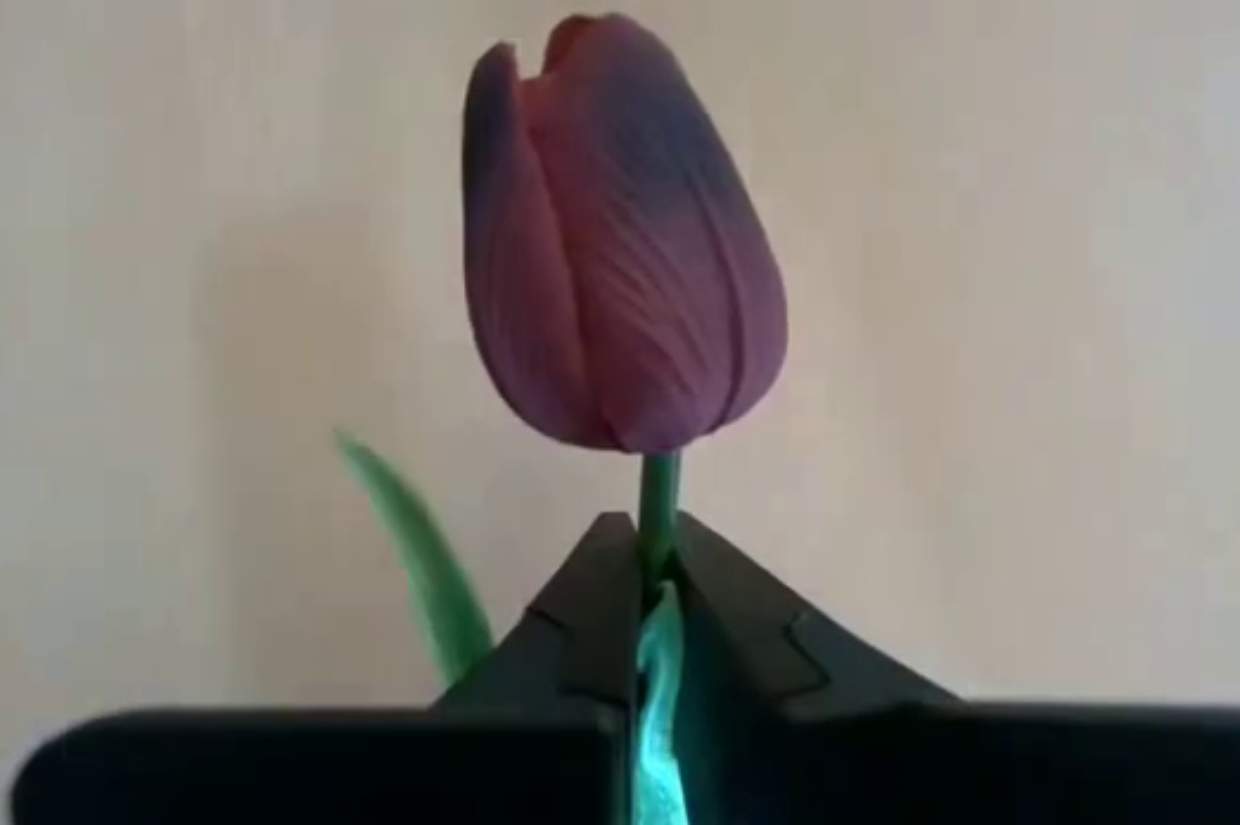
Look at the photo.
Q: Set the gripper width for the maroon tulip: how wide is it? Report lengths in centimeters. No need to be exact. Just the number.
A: 3
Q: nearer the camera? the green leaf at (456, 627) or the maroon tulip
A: maroon tulip
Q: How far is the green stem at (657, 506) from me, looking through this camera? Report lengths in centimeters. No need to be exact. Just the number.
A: 10
